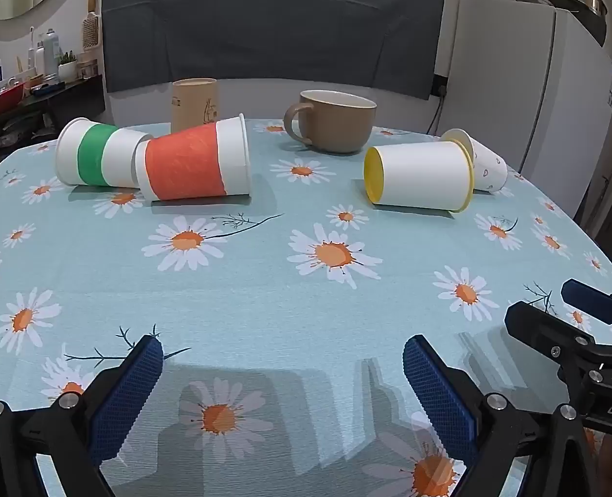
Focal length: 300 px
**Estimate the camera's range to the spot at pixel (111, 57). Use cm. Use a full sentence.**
Relative to the camera, the spot at pixel (111, 57) sits at a depth of 66.6 centimetres.

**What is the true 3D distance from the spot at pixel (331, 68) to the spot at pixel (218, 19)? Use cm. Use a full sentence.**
The distance separating the spot at pixel (331, 68) and the spot at pixel (218, 19) is roughly 39.6 centimetres.

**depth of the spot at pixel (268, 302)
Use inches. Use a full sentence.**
In this image, the depth of the spot at pixel (268, 302) is roughly 6.6 inches.

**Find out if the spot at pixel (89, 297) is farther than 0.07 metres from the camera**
Yes

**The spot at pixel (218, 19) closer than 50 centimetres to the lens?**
No

